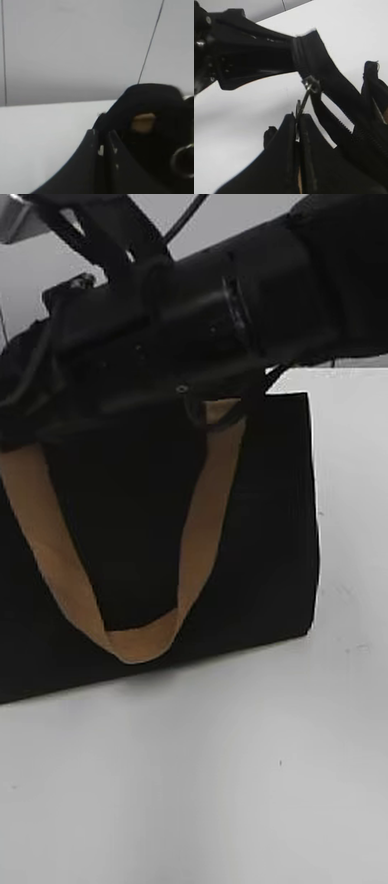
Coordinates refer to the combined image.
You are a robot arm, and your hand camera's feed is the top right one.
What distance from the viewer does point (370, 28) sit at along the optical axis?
1.412 feet

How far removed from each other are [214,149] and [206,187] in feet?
0.206

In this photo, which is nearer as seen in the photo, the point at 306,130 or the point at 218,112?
the point at 306,130

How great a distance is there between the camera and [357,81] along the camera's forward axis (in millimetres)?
362

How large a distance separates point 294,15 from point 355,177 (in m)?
0.540

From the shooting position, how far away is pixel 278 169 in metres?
0.068

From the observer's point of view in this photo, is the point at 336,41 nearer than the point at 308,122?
No

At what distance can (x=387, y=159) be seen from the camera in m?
0.109

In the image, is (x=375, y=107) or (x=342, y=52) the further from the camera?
(x=342, y=52)

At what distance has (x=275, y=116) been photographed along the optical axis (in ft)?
1.204

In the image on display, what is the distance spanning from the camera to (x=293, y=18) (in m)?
0.534

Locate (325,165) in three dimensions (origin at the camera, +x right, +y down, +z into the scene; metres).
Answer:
(0.012, 0.024, 0.070)

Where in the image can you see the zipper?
(311, 85)

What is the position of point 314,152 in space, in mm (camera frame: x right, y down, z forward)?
(9, 22, 79)

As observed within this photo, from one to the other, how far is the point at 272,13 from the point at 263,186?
0.629m

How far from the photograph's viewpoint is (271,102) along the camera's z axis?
0.389m

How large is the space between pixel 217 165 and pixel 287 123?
0.288m

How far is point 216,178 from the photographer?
33.3 cm
